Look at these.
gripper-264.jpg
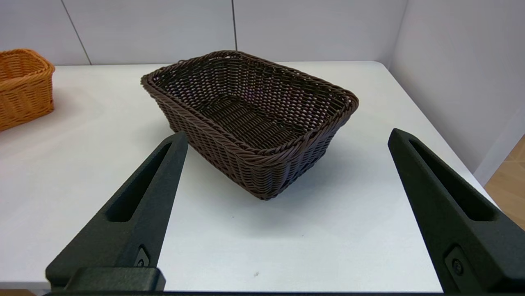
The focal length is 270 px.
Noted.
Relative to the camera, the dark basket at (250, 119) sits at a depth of 53.9 centimetres.
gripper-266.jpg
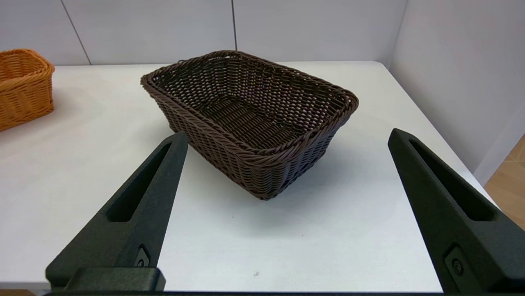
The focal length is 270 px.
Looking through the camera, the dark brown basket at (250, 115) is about 54.7 centimetres away.
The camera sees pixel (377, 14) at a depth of 66.1 centimetres.
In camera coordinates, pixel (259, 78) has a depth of 53.0 centimetres.
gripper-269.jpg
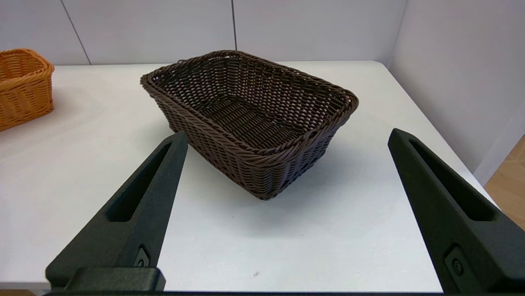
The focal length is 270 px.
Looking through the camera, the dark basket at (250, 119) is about 53.8 centimetres away.
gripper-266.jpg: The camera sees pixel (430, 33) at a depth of 55.7 centimetres.
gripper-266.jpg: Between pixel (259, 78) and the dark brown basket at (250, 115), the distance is 7.6 centimetres.
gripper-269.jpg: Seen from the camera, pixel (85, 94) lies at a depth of 67.4 centimetres.
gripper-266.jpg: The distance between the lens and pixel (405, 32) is 65.4 centimetres.
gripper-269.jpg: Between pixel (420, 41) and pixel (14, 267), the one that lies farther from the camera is pixel (420, 41).
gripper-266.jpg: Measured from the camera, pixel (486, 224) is 7.2 centimetres away.
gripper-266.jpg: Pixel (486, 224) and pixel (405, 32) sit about 76.6 centimetres from each other.
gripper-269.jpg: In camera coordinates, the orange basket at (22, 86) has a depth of 52.9 centimetres.
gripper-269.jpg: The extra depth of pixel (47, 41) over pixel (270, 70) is 24.9 centimetres.
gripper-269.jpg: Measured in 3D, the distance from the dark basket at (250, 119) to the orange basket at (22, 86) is 48.6 centimetres.
